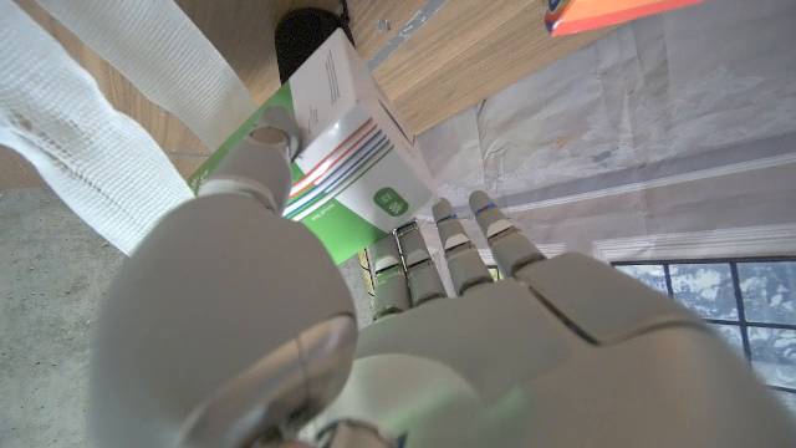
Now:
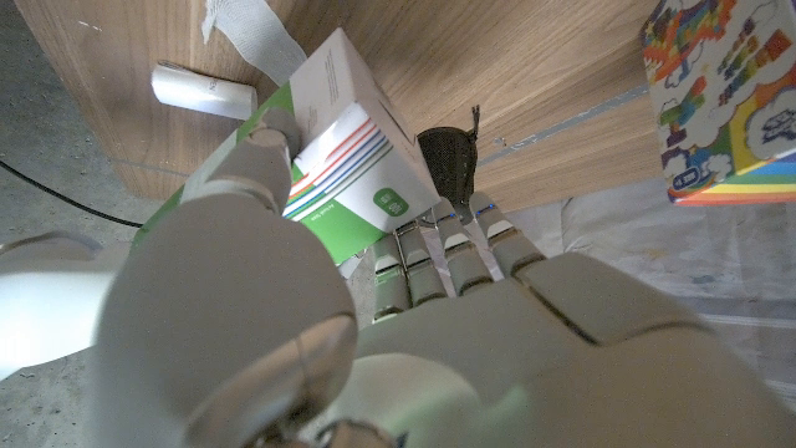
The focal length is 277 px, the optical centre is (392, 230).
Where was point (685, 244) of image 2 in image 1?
[586, 125]
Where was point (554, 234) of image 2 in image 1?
[471, 143]
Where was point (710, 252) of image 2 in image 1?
[607, 127]
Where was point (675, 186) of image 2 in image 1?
[550, 7]
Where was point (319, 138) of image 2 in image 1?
moved
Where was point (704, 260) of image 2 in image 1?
[602, 137]
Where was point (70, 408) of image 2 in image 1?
out of view
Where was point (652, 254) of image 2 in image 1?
[559, 142]
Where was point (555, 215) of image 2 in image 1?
[471, 123]
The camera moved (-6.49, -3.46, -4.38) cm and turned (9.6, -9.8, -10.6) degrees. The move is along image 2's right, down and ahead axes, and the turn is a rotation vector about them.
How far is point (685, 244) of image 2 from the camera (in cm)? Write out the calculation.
Match in image 1: (586, 125)
Lens distortion: small, but non-square pixels can throw off triangulation
Depth ~ 40.9 cm
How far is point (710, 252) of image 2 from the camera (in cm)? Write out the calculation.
Match in image 1: (607, 127)
Lens distortion: small, but non-square pixels can throw off triangulation
Depth ~ 38.7 cm
